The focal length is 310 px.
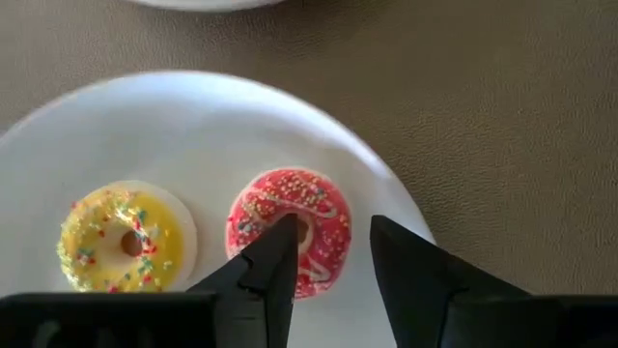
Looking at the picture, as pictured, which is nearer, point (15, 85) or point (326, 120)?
point (326, 120)

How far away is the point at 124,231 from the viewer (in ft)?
0.385

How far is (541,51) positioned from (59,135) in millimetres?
204

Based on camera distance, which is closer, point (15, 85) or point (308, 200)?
point (308, 200)

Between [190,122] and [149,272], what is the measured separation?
0.060 m

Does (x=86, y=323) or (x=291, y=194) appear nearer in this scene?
(x=86, y=323)

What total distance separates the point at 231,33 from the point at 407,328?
133 millimetres

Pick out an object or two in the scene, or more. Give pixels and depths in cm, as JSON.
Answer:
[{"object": "red donut", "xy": [330, 232], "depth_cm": 11.2}]

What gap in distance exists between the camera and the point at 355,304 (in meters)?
0.132

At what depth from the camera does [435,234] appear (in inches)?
5.36

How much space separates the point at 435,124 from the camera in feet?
0.450

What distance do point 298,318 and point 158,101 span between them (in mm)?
106

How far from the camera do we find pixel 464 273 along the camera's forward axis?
67 millimetres

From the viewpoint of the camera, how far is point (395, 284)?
3.32 inches

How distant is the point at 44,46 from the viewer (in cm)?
13.8

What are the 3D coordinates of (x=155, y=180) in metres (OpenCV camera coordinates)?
(-0.066, 0.002, 0.133)

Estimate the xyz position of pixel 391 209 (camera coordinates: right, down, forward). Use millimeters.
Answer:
(32, 13, 126)

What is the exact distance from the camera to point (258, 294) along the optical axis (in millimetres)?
56
